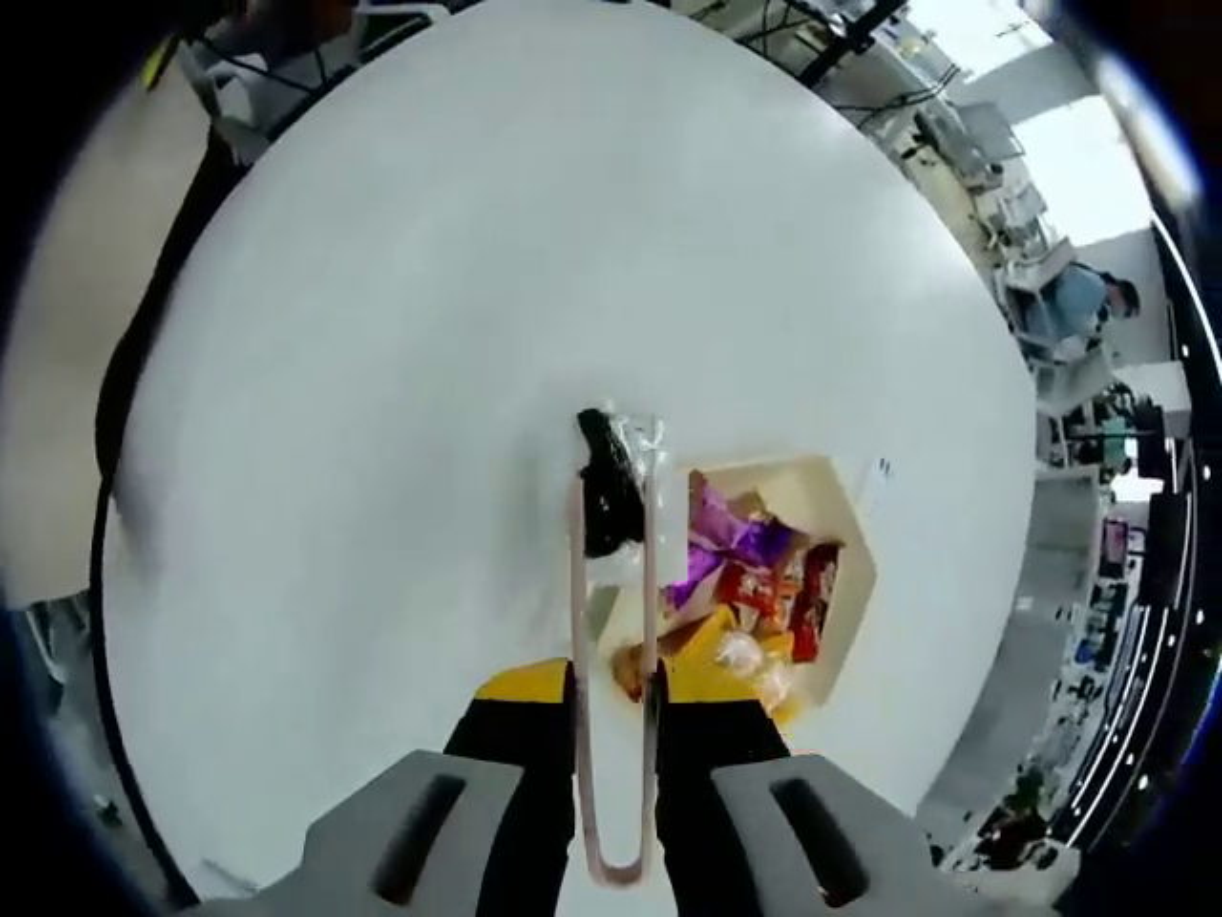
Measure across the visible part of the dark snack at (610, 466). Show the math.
True size ≈ 4.6 cm
Opposite edges: (608, 418), (615, 549)
Size in pixels = √((615 - 608)² + (549 - 418)²) = 131 px
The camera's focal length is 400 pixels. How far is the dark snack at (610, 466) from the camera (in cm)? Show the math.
Depth = focal length × true size / size in pixels = 400 × 4.6 / 131 = 14.0 cm
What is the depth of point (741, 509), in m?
0.229
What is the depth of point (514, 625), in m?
0.208
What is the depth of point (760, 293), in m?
0.261
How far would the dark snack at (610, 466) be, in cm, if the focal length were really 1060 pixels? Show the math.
Depth = focal length × true size / size in pixels = 1060 × 4.6 / 131 = 37.2 cm
